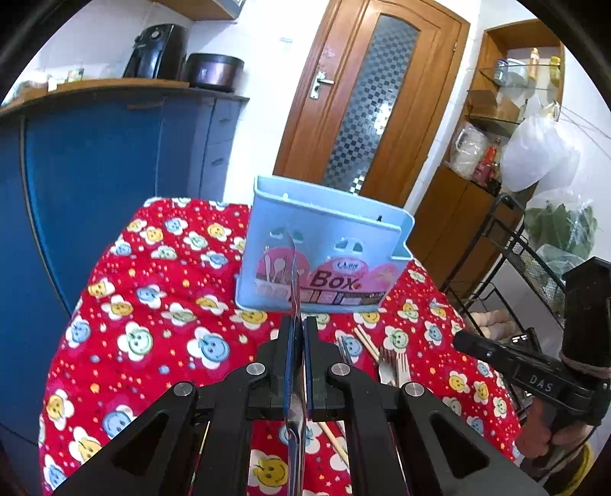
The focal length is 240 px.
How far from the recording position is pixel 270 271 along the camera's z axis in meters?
0.230

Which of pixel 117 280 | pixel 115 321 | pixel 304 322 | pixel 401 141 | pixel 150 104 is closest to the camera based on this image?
pixel 304 322

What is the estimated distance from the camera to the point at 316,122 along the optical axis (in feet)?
3.907

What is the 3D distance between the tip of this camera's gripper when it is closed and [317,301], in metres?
0.136

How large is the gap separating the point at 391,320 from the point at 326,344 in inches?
9.10

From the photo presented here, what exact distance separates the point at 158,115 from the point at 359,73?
110.3 centimetres

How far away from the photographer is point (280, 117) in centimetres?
118.8

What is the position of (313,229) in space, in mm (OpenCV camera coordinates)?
(11, -28, 207)

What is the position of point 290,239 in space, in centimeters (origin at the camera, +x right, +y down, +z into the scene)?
(-1.0, -2.0, 21.1)

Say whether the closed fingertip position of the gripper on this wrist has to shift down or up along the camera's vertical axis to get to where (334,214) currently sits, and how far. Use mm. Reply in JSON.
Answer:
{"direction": "up", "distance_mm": 75}

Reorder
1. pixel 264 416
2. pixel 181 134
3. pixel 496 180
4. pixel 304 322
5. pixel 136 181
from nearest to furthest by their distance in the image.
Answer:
pixel 264 416
pixel 304 322
pixel 136 181
pixel 181 134
pixel 496 180

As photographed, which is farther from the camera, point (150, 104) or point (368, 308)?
point (150, 104)

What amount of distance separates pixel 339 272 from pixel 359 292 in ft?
0.169

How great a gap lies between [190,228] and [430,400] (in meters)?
0.379

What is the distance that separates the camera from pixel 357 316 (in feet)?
0.943

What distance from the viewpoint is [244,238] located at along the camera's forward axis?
0.376 meters

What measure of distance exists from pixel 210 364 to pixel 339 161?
1371 millimetres

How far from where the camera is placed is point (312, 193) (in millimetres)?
250

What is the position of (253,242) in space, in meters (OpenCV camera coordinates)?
(-0.043, -0.018, 0.215)

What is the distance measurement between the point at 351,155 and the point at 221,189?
840 millimetres

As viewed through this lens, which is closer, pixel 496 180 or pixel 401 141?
pixel 496 180

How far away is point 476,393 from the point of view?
0.217 meters

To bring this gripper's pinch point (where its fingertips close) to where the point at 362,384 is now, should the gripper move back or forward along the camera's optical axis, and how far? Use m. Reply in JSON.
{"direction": "back", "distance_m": 0.060}

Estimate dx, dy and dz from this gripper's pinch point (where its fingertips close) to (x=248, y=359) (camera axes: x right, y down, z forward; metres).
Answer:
(-0.048, 0.058, 0.073)

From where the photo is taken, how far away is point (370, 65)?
95.5 centimetres

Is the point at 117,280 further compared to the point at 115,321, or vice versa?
the point at 117,280

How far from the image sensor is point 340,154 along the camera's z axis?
130.1 cm
